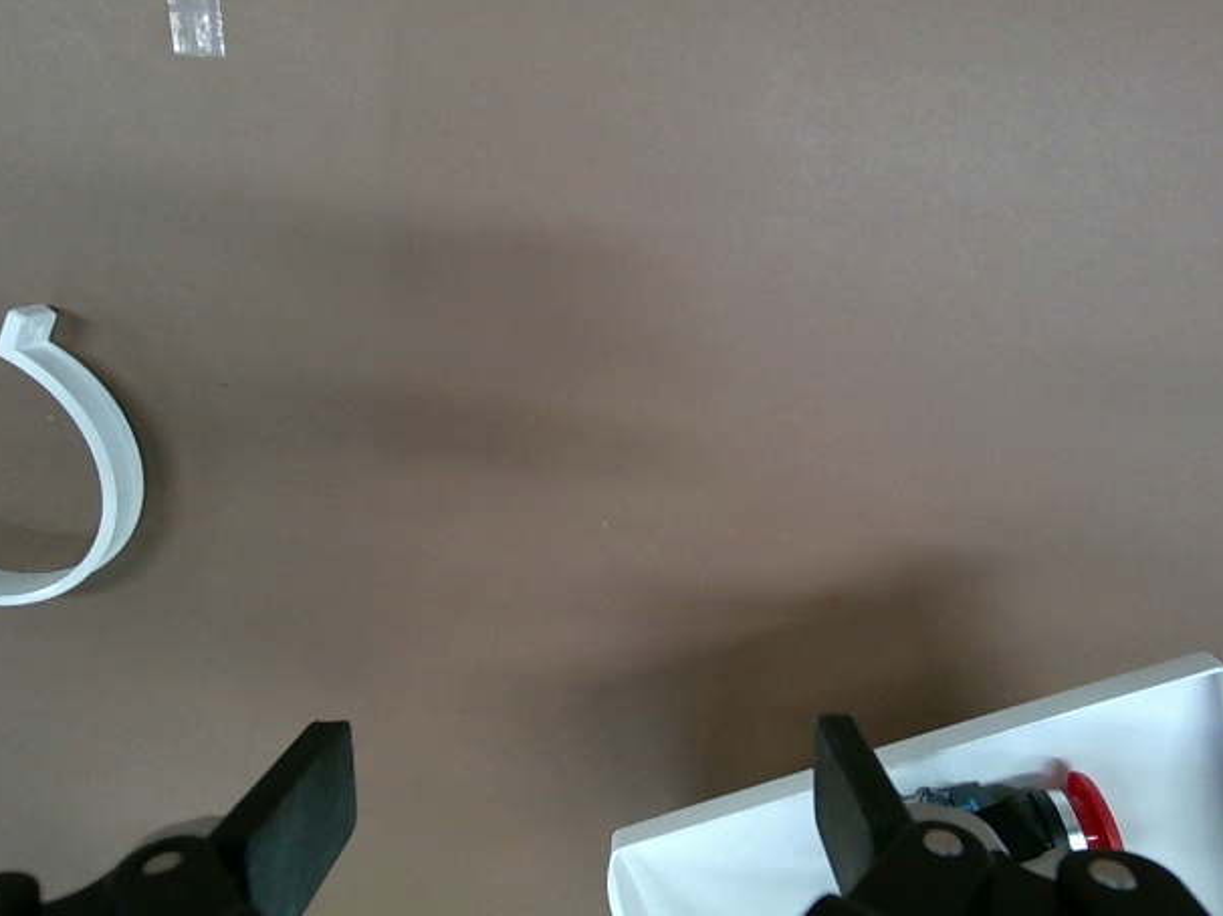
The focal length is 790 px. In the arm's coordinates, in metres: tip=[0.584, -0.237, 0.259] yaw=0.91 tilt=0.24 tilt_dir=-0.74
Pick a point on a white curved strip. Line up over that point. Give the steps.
White curved strip: at (109, 463)
Spot straight below the gripper: (626, 396)
Error right in the picture ≈ -0.270 m
Error up in the picture ≈ -0.025 m
Picture right, in the arm's axes = (cos(yaw), sin(yaw)) = (cos(0.91), sin(0.91)) = (0.614, 0.790)
Picture up, in the arm's axes = (-sin(yaw), cos(yaw)) = (-0.790, 0.614)
Move = error right × picture right + error up × picture up = -0.270 × (0.614, 0.790) + (-0.025) × (-0.790, 0.614) = (-0.146, -0.229) m
Goal = tip + move = (0.584, -0.237) + (-0.146, -0.229) = (0.438, -0.466) m
Distance to move = √((-0.146)² + (-0.229)²) = 0.272 m
Lined up already (within 0.02 m)? 0.272 ≥ 0.02, so no
